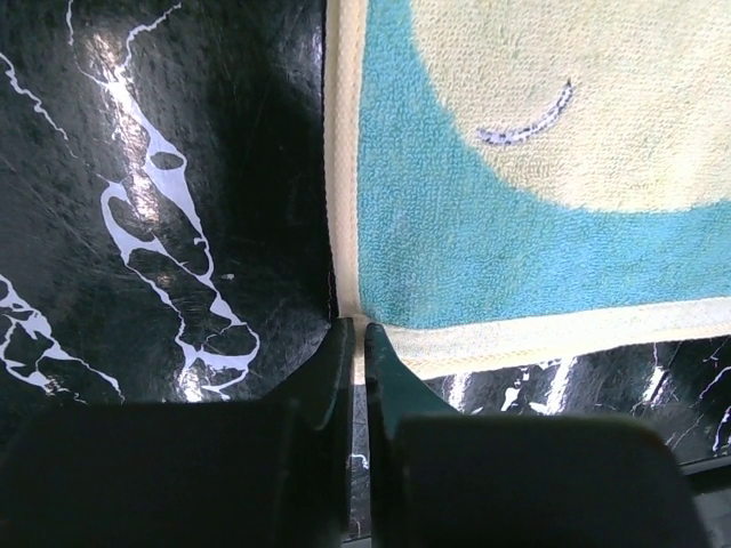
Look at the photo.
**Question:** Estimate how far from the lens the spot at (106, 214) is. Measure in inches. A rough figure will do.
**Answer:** Seen from the camera, the spot at (106, 214) lies at a depth of 5 in.

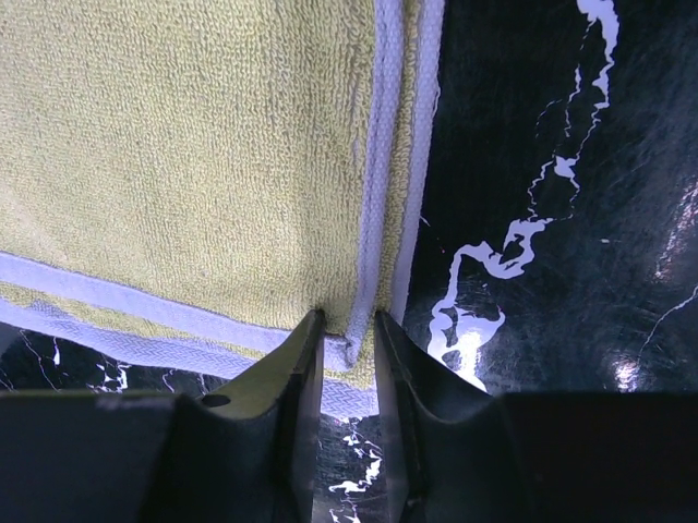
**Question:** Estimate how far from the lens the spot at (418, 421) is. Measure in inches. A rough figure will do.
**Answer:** Seen from the camera, the spot at (418, 421) lies at a depth of 3 in.

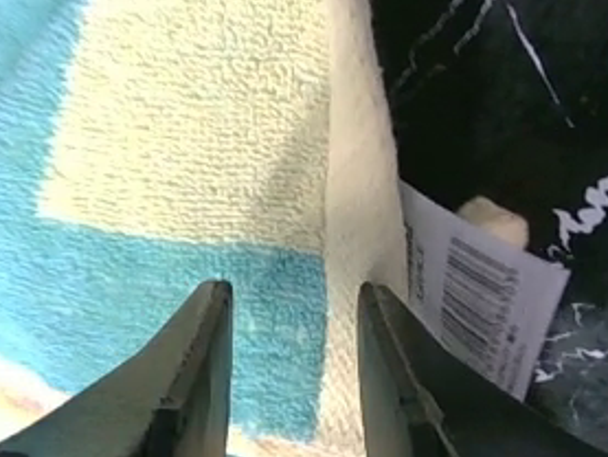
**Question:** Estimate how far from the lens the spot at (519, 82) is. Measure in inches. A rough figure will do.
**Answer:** Seen from the camera, the spot at (519, 82) lies at a depth of 5 in.

